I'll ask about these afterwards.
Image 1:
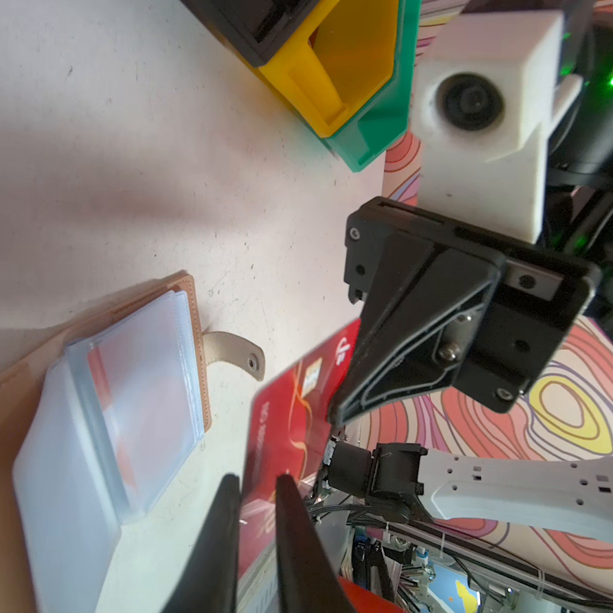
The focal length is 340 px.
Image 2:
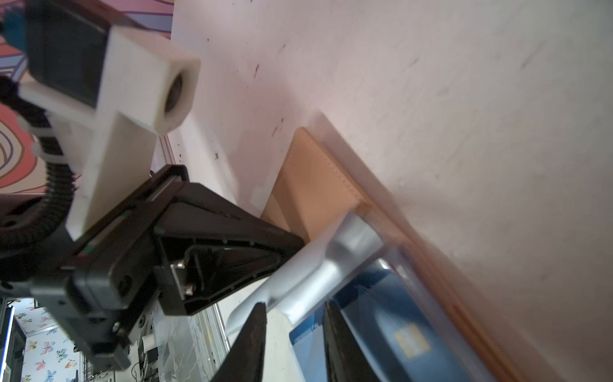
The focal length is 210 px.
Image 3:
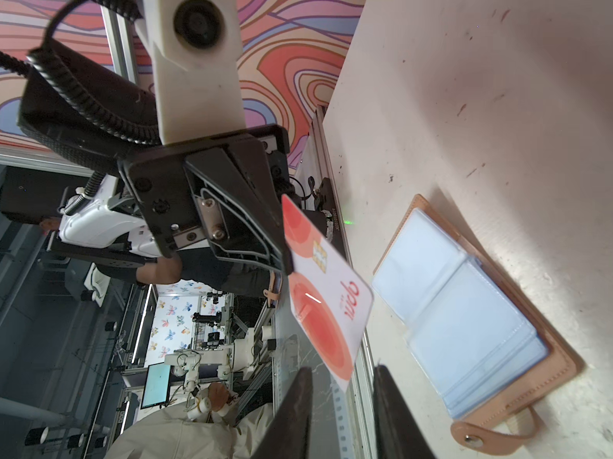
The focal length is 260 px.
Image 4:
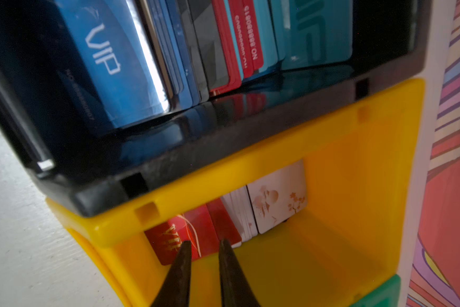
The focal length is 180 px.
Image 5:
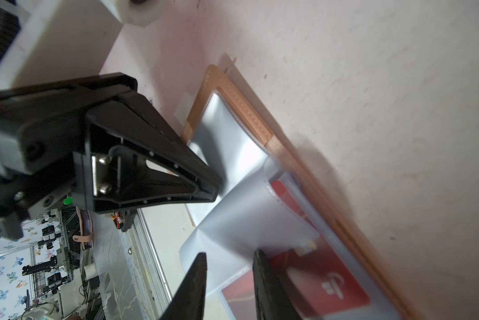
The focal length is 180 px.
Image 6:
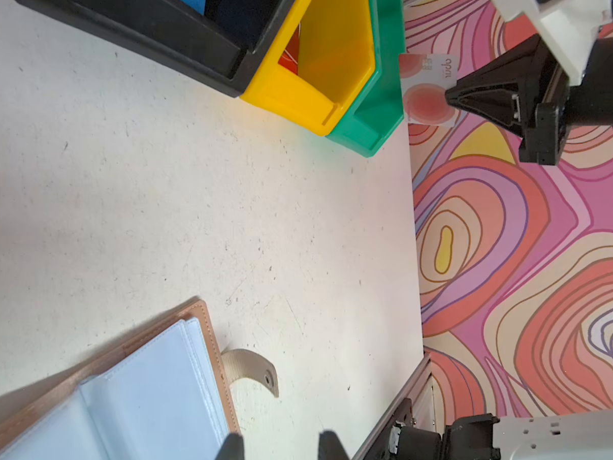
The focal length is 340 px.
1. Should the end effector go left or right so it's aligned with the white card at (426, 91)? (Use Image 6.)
right
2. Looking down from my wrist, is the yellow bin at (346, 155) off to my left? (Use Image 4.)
no
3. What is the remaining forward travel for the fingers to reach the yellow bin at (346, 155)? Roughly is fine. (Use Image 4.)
3 cm
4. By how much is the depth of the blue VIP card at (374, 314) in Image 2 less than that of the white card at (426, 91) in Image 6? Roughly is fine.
25 cm
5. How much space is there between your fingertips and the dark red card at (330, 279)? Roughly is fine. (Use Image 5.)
5 cm
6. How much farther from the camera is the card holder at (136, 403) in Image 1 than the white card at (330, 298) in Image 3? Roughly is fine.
6 cm
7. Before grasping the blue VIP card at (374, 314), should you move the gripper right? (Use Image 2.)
yes
